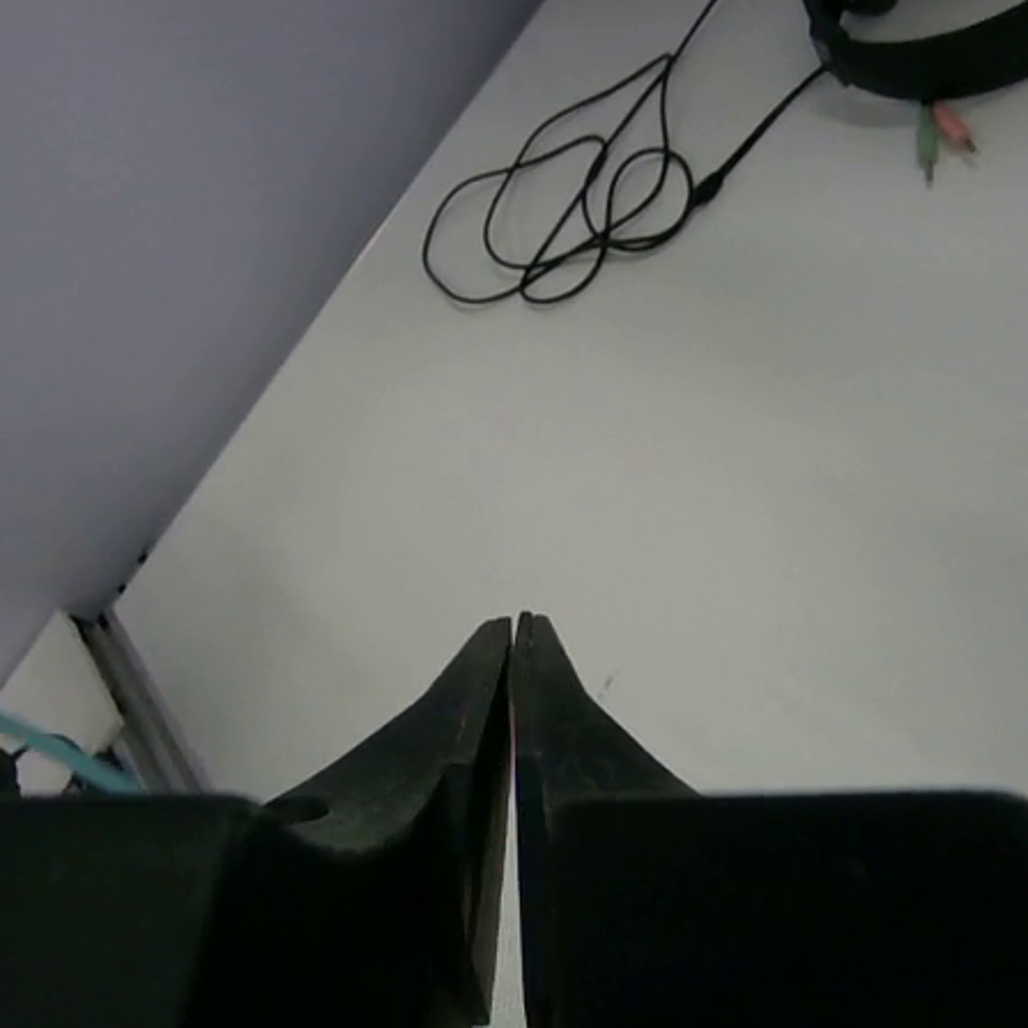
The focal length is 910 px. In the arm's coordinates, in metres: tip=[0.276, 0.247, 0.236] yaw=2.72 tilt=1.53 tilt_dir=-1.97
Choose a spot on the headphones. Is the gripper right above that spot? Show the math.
Headphones: pixel (994, 54)
Spot straight below the gripper: (904, 905)
Offset right in the picture ≈ 0.134 m
Offset up in the picture ≈ 0.322 m
Picture right, in the arm's axes = (cos(yaw), sin(yaw)) = (cos(2.72), sin(2.72)) = (-0.912, 0.409)
Picture up, in the arm's axes = (-sin(yaw), cos(yaw)) = (-0.409, -0.912)
Move = offset right × picture right + offset up × picture up = 0.134 × (-0.912, 0.409) + 0.322 × (-0.409, -0.912) = (-0.254, -0.239) m
New position = tip + move = (0.276, 0.247) + (-0.254, -0.239) = (0.022, 0.008) m
Distance to move = √((-0.254)² + (-0.239)²) = 0.349 m
Lined up (within 0.02 m)? 0.349 ≥ 0.02, so no
